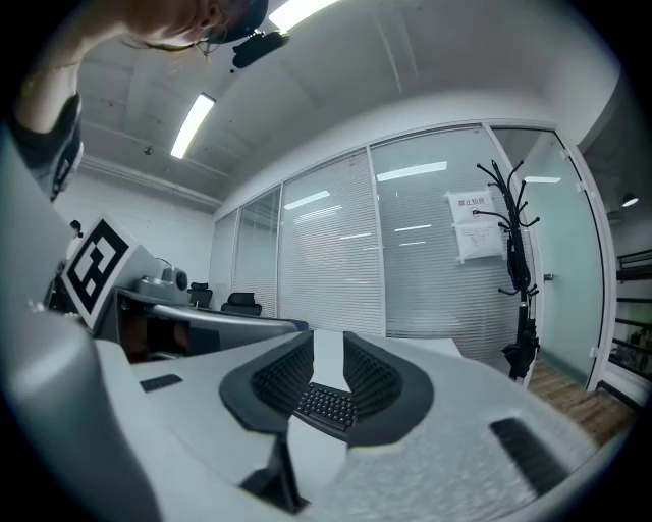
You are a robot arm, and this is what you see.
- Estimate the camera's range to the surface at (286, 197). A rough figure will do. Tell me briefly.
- The distance between the lens and the surface at (286, 197) is 173 centimetres.
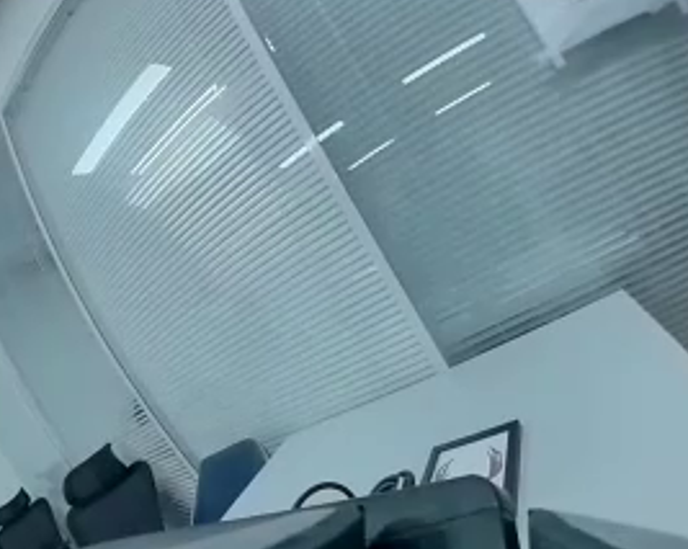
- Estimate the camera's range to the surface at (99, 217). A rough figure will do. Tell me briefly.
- The distance between the lens and the surface at (99, 217) is 123 centimetres.
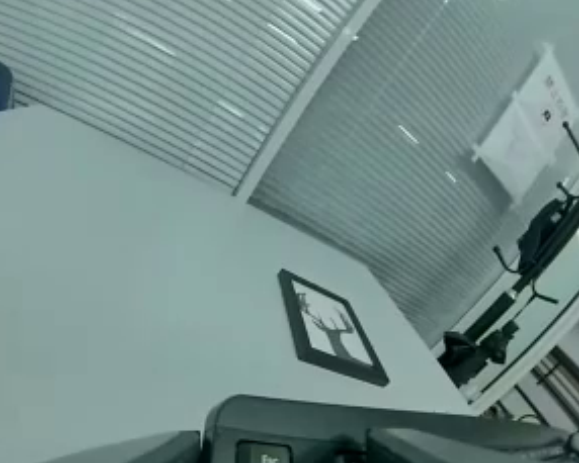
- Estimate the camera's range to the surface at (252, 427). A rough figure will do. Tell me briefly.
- The distance between the lens and the surface at (252, 427) is 10 centimetres.
